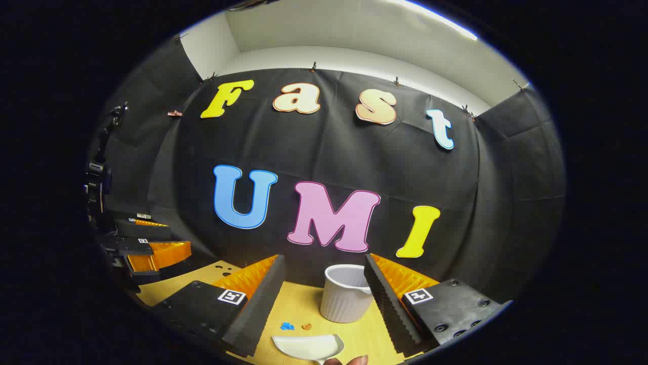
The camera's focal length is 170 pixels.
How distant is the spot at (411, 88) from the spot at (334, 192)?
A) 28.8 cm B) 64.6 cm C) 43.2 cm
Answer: B
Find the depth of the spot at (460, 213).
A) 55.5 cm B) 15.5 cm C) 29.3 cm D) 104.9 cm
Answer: A
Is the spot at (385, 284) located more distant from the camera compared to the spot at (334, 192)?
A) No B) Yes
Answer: A
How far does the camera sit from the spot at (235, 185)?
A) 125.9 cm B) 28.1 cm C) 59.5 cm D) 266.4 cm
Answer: C
